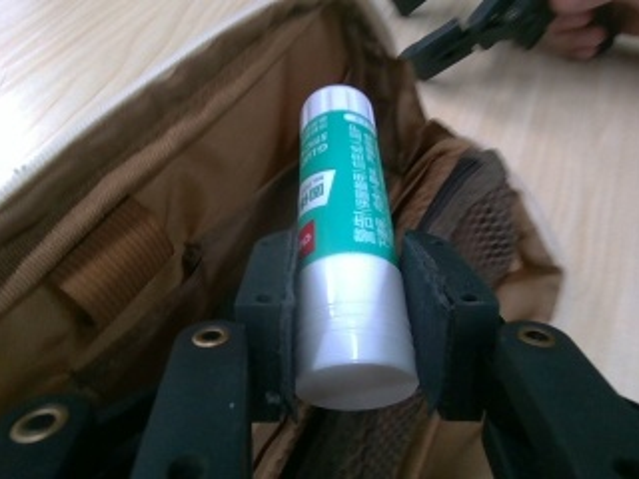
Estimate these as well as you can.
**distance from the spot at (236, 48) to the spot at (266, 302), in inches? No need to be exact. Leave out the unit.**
3

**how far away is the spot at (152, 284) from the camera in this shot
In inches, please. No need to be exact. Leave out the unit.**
4

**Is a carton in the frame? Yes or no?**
no

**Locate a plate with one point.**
not in frame

